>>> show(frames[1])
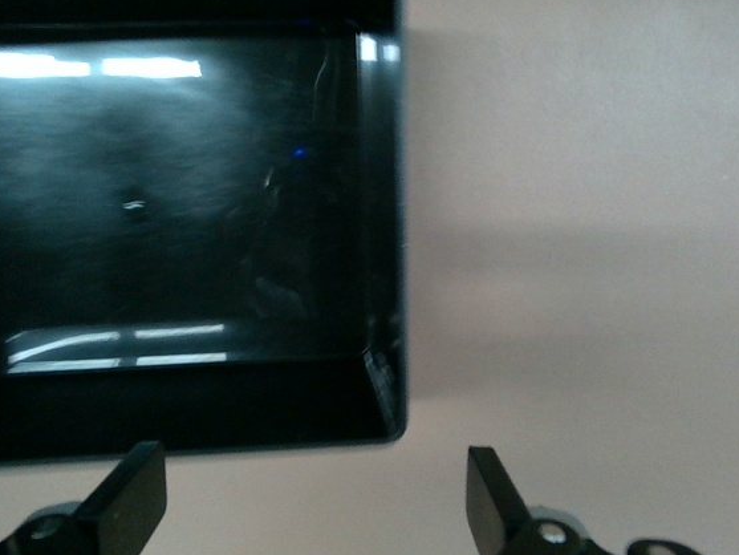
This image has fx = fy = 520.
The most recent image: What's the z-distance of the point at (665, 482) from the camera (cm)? 44.0
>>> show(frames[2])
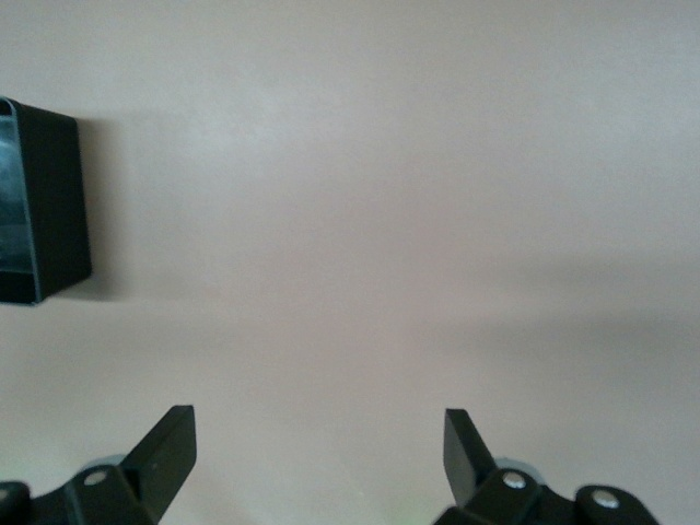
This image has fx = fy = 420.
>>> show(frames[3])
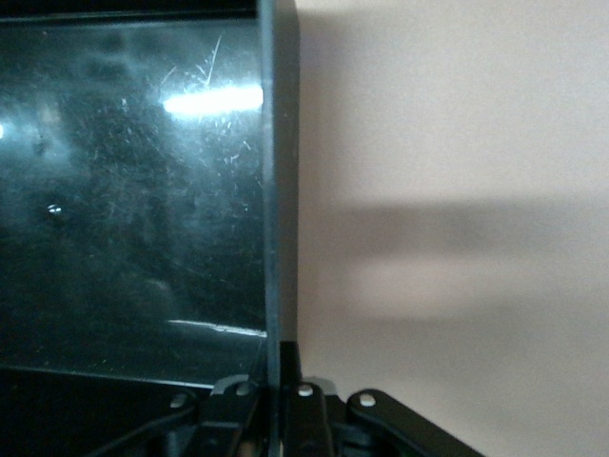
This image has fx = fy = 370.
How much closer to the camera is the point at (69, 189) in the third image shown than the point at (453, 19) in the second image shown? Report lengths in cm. 25.4
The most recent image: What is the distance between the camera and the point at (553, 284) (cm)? 19.5
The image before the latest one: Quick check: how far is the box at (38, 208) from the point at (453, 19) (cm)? 53.3
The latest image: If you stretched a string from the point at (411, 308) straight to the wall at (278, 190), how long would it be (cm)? 12.8
